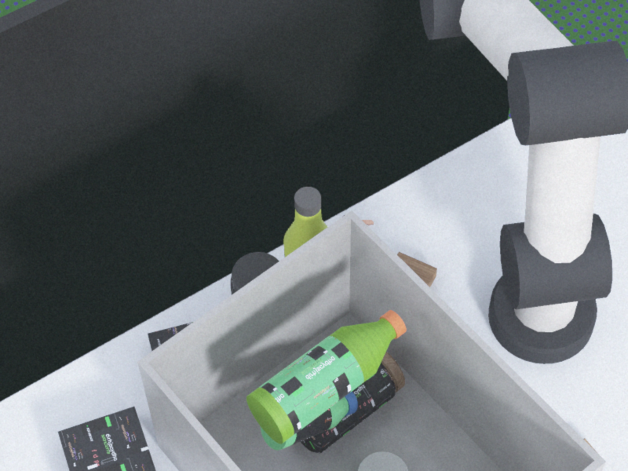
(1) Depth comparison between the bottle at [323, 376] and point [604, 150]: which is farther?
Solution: point [604, 150]
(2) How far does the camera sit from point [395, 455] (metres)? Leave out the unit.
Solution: 1.68
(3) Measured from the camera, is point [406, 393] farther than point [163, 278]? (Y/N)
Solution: N.
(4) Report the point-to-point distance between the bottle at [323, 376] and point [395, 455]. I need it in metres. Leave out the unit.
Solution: 0.19
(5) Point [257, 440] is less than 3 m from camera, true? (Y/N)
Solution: Y.
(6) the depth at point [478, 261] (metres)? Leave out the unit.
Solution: 1.87
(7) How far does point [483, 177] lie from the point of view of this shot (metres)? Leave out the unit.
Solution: 1.93
